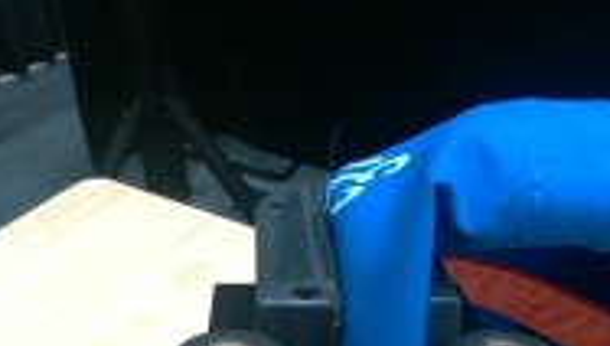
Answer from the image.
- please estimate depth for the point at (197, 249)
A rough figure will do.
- 58 cm.
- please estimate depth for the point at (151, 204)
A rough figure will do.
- 64 cm.
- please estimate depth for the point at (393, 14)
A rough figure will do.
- 148 cm.
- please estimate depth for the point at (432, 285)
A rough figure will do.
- 8 cm.
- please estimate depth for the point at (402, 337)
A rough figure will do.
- 8 cm.
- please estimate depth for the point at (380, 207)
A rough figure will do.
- 8 cm.
